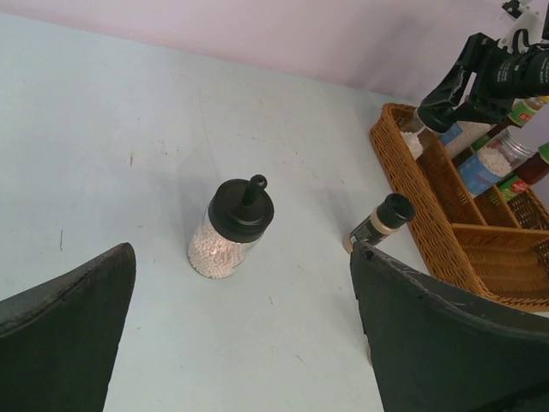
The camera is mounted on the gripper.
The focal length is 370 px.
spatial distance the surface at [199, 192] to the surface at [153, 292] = 15.0 centimetres.
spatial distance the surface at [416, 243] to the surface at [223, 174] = 32.4 centimetres.
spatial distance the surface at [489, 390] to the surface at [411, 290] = 3.2 centimetres.
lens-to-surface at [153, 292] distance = 37.9 centimetres.
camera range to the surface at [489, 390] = 6.9 centimetres.
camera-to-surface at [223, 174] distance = 51.5 centimetres.
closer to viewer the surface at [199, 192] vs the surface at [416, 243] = The surface at [199, 192].
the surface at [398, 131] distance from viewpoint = 65.0 centimetres.
